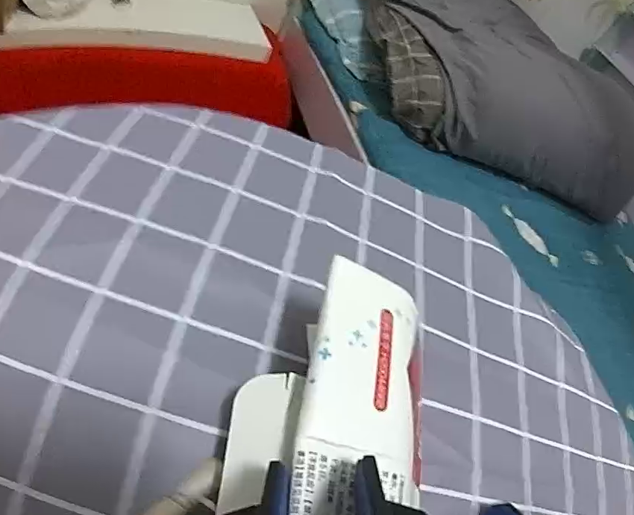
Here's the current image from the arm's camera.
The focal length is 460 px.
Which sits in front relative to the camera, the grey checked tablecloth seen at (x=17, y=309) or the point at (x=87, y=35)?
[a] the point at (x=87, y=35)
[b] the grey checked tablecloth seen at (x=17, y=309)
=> [b]
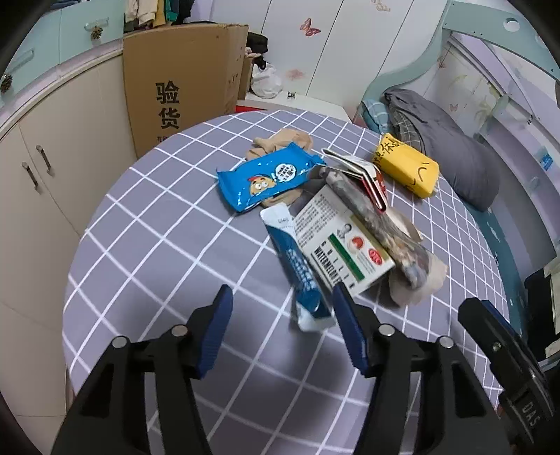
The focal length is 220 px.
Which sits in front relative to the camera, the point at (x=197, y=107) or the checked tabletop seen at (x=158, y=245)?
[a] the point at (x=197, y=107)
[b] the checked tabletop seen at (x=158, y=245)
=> [b]
